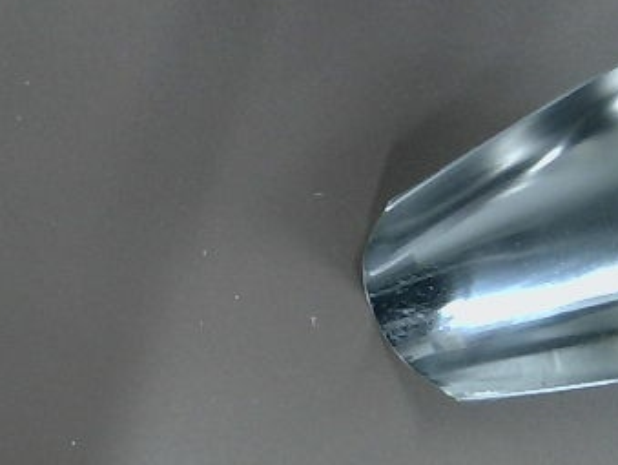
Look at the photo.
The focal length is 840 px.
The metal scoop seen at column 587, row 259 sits 28.1 cm from the camera.
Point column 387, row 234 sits 28.7 cm from the camera.
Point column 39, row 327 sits 27.8 cm from the camera.
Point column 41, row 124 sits 27.8 cm from the camera.
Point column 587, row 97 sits 28.6 cm from the camera.
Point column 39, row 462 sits 27.8 cm from the camera.
